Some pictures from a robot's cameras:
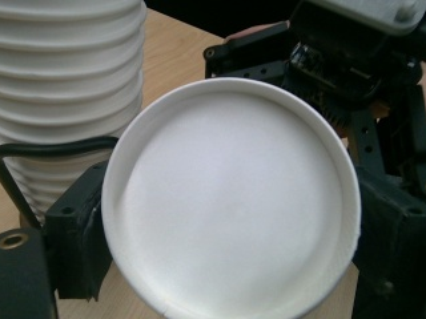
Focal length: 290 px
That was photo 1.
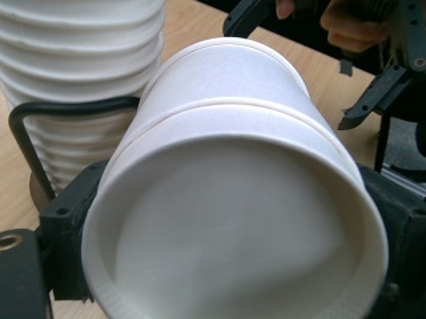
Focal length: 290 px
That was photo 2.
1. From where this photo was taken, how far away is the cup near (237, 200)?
2.6 in.
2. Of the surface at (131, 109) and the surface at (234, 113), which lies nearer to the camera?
The surface at (234, 113).
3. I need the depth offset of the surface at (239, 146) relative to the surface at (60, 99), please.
-2.8 in.
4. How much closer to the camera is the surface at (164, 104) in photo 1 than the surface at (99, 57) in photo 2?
2.0 in.
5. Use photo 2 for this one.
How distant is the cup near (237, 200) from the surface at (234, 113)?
0.8 in.
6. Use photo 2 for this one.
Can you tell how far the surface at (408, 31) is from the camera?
6.4 in.
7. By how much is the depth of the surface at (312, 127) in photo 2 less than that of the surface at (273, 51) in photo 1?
4.4 in.
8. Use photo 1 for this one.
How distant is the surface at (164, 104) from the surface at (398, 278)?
2.8 in.
